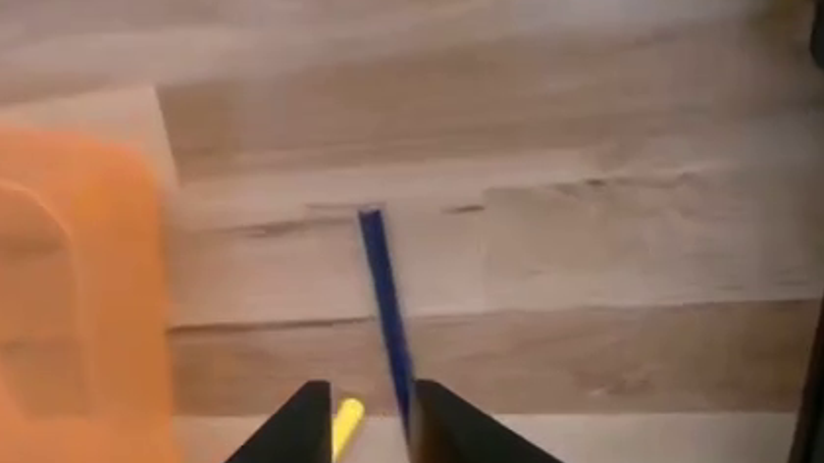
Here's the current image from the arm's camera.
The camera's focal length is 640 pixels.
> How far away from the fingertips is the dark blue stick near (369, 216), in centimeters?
~11.4 centimeters.
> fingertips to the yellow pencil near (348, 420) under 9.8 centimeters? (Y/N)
N.
